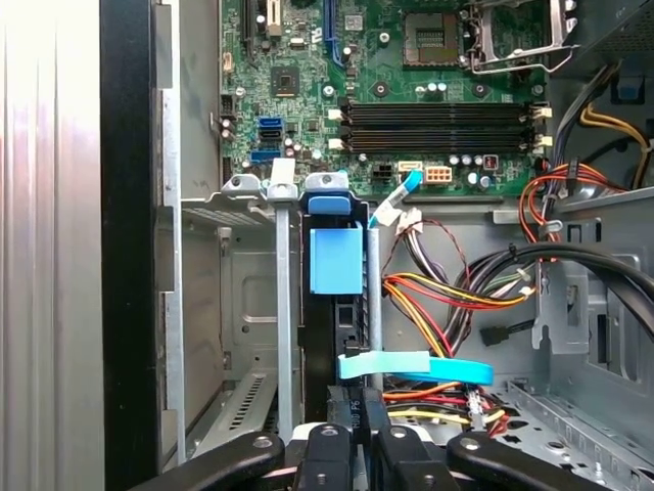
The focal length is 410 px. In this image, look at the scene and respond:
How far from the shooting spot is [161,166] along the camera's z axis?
5.96 inches

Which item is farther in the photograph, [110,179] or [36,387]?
[36,387]

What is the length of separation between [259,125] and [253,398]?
0.621 ft

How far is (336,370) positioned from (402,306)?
10.9cm

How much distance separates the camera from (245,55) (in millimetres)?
301

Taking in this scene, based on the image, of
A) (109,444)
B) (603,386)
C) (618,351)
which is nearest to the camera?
(109,444)

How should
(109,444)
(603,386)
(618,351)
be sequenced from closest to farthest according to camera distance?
(109,444) < (603,386) < (618,351)

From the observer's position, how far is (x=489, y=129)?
29.8cm

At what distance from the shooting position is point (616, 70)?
0.952 ft

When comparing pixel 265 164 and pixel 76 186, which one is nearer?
pixel 265 164

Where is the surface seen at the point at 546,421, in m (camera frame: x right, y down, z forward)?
(0.137, 0.106, 0.249)

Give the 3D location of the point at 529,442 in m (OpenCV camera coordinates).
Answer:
(0.114, 0.108, 0.226)

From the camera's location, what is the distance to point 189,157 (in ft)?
0.774

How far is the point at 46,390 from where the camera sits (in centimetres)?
32.0

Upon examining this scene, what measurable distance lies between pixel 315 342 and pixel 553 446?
157 millimetres

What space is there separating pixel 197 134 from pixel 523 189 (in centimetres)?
22.5

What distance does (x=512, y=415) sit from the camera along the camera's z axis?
0.869 ft

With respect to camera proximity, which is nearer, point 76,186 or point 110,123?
point 110,123

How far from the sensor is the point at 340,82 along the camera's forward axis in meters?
0.303

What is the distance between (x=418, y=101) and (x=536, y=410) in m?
0.230

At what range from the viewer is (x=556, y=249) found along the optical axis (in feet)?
0.809

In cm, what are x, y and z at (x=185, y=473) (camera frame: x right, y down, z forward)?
(-3.2, 5.0, 8.9)

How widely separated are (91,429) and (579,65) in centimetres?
46.6
